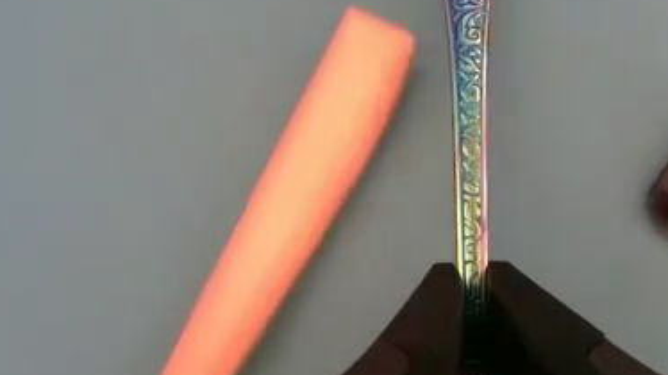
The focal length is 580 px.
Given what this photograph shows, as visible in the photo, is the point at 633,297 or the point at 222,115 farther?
the point at 222,115

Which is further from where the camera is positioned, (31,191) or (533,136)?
(31,191)

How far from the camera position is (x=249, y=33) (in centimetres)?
15.7

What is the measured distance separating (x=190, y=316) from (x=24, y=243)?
4.7cm

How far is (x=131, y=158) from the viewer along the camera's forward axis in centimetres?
15.4

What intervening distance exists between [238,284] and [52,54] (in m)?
0.088

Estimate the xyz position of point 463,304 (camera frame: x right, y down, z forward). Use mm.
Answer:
(20, 18, 87)

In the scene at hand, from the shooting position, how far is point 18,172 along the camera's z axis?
0.159 metres

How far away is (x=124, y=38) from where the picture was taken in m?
0.164

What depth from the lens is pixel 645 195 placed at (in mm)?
126

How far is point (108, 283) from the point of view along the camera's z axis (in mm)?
147

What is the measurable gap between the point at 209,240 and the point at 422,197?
2.05 inches

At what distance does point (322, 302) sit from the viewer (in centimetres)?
13.5

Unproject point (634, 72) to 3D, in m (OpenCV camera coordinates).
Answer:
(0.074, -0.029, 0.134)

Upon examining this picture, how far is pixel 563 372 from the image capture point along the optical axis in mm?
62

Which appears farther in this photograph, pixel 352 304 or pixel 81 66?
pixel 81 66

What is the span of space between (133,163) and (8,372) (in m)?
0.056

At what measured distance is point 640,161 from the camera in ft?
0.422

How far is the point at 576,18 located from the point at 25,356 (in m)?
0.157

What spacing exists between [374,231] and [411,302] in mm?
52

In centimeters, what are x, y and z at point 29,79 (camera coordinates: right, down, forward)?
(-8.0, -2.9, 16.6)
